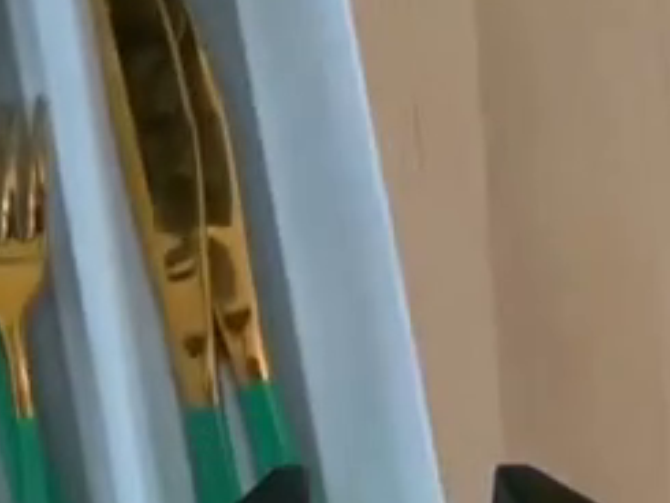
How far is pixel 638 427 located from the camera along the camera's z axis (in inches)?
9.51

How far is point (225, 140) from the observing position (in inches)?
8.97

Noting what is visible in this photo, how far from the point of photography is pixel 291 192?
8.88 inches

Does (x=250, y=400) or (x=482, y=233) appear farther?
(x=482, y=233)

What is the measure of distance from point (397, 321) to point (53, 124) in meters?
0.094

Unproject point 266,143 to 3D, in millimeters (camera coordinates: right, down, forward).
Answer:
(-17, -27, 229)

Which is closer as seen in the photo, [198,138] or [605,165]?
[198,138]

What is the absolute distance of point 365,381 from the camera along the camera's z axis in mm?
199

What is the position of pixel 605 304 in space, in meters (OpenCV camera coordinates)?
(0.074, 0.015, 0.245)

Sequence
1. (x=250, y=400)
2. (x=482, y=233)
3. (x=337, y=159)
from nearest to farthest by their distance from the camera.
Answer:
(x=337, y=159) → (x=250, y=400) → (x=482, y=233)

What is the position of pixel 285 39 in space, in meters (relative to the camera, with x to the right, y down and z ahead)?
(-0.012, -0.049, 0.216)

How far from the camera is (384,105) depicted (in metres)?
0.244

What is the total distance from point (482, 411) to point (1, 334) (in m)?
0.124

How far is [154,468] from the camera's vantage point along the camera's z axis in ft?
0.681

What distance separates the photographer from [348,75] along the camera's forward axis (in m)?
0.190

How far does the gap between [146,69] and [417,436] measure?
0.112 m

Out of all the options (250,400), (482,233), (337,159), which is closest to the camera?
(337,159)

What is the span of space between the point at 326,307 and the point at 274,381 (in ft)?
0.077

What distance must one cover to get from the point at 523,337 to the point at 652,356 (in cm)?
3.7

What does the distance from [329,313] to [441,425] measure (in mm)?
46

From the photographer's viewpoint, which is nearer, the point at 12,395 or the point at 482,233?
the point at 12,395

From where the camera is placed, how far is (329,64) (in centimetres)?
19.5

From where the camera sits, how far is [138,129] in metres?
0.221
